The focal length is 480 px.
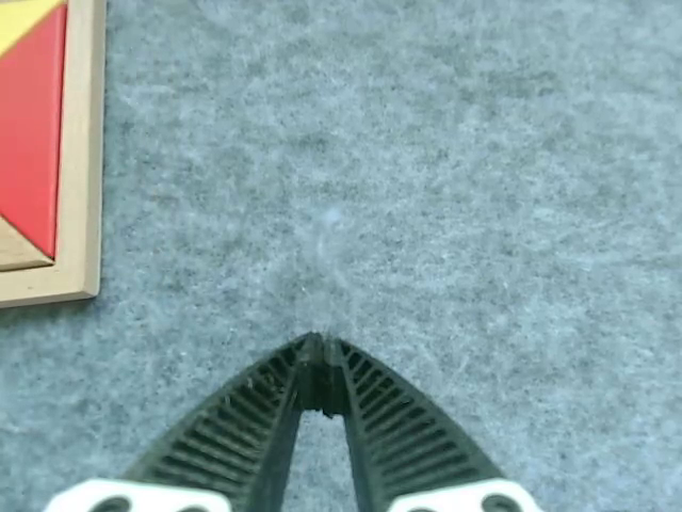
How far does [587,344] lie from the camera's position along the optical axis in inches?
5.73

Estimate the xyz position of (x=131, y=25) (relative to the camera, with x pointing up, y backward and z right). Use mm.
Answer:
(87, -180, -83)

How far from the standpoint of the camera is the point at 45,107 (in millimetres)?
160

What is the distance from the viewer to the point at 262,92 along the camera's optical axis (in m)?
0.170

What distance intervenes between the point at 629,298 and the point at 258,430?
11.9 centimetres

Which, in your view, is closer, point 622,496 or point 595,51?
point 622,496

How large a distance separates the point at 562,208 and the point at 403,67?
2.89 inches

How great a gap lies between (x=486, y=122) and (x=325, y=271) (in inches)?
2.98

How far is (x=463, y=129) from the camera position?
0.541 ft

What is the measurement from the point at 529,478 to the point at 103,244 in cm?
14.8

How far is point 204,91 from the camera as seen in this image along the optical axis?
0.563 ft

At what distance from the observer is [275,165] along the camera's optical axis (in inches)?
6.40

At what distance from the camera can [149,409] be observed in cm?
14.3

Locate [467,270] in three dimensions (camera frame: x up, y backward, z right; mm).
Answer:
(-4, -152, 36)

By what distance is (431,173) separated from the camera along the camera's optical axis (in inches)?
6.33

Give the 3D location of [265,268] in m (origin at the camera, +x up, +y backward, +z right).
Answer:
(-0.004, -0.153, -0.028)

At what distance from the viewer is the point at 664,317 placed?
0.481 feet

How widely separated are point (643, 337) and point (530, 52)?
0.103 meters

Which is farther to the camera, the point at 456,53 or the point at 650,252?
the point at 456,53

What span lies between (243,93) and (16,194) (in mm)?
80
